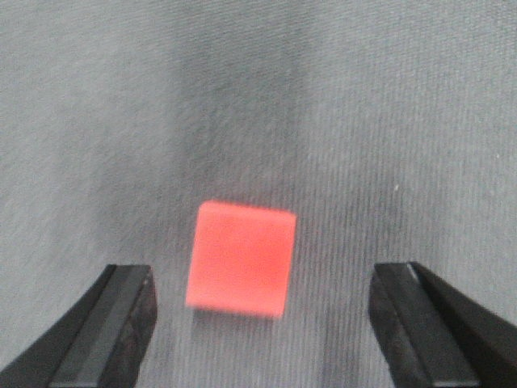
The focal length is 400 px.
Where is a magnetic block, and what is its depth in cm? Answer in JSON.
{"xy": [243, 242], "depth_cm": 14.6}
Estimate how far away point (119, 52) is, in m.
0.176
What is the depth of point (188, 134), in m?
0.177
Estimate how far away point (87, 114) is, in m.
0.175
